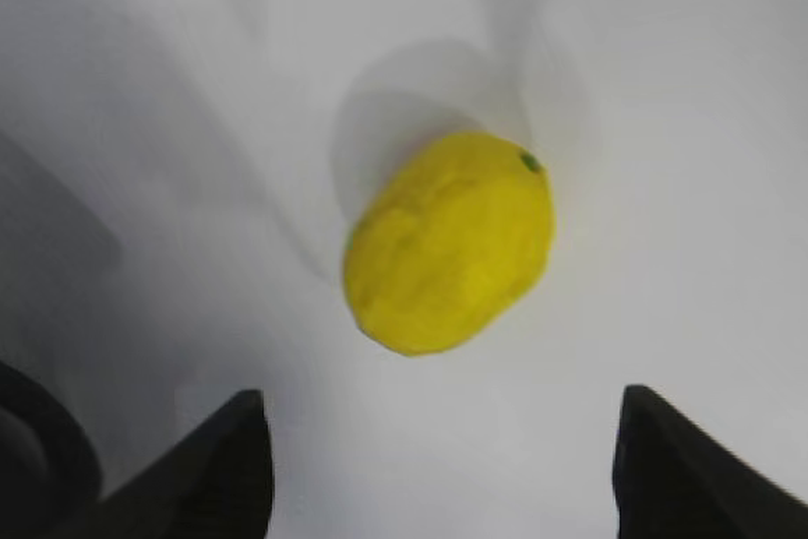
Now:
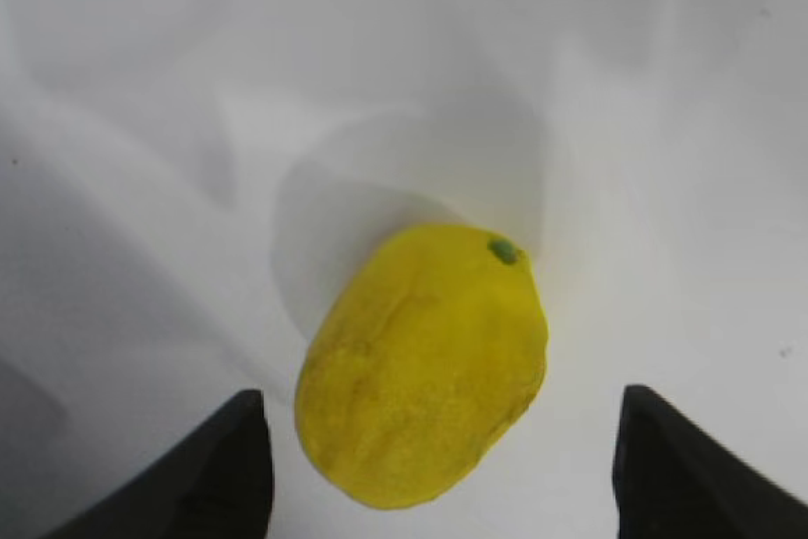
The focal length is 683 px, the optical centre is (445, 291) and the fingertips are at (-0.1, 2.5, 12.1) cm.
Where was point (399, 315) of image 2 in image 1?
[444, 190]
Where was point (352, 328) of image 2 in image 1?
[405, 196]
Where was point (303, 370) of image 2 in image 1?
[355, 230]
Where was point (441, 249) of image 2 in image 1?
[483, 148]
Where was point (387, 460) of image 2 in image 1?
[418, 305]
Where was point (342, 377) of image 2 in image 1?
[390, 234]
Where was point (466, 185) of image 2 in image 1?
[503, 109]
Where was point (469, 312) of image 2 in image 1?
[500, 197]
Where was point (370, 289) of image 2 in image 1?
[421, 170]
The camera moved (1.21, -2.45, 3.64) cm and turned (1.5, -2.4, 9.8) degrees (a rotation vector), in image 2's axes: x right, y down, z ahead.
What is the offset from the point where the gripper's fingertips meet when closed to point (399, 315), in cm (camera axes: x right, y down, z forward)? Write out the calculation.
Same point in image 1: (444, 190)
Lens distortion: small
Corrected for the turn = (444, 190) rotated by (-1.5, 2.4, -9.8) degrees = (457, 207)
Shift in y = 207 − 315 = -108 px
Pixels from centre = 207 − 291 = -84 px
Depth = (focal length × move down − pixels from centre × move ahead) / shift = (683 × (-2.45) − (-84) × 3.64) / (-108) = (-1673.35 − (-305.76)) / (-108) = -1367.59 / (-108) = 12.7 cm
Right of the camera = (x − centre x) × depth / focal length = (399 − 445) × 12.7 / 683 = -0.9 cm
Down from the camera = (y − centre y) × depth / focal length = (315 − 291) × 12.7 / 683 = 0.4 cm
From the fingertips = (right, down, depth) − fingertips = (-0.9, 0.4, 12.7) − (-0.1, 2.5, 12.1) = (-0.8, -2.1, 0.6) cm
Is that point where the fingertips would close? maybe
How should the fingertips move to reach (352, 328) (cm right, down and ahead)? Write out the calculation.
Same point in image 1: (405, 196)
Lens distortion: small
Corrected for the turn = (405, 196) rotated by (-1.5, 2.4, -9.8) degrees = (420, 220)
Shift in y = 220 − 328 = -108 px
Pixels from centre = 220 − 291 = -71 px
Depth = (focal length × move down − pixels from centre × move ahead) / shift = (683 × (-2.45) − (-71) × 3.64) / (-108) = (-1673.35 − (-258.44)) / (-108) = -1414.91 / (-108) = 13.1 cm
Right of the camera = (x − centre x) × depth / focal length = (352 − 445) × 13.1 / 683 = -1.8 cm
Down from the camera = (y − centre y) × depth / focal length = (328 − 291) × 13.1 / 683 = 0.7 cm
From the fingertips = (right, down, depth) − fingertips = (-1.8, 0.7, 13.1) − (-0.1, 2.5, 12.1) = (-1.7, -1.8, 1.0) cm
Is that point where the fingertips would close? no
